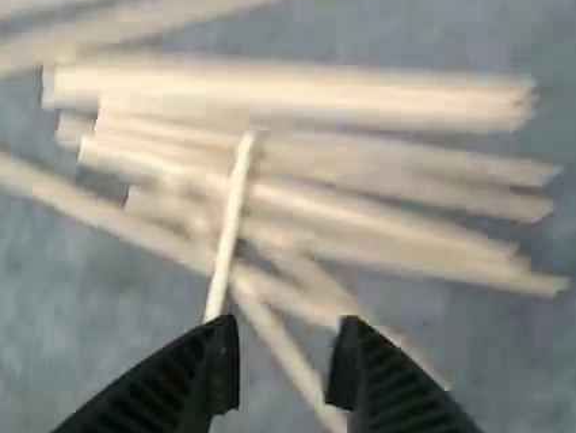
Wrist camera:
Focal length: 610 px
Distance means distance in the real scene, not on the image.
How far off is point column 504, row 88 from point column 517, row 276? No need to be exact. Just about 8 cm.
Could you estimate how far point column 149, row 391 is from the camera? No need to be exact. Close to 10 cm.
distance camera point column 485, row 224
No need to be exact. It's 27 cm away.
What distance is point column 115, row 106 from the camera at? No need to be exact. Estimated at 24 cm.
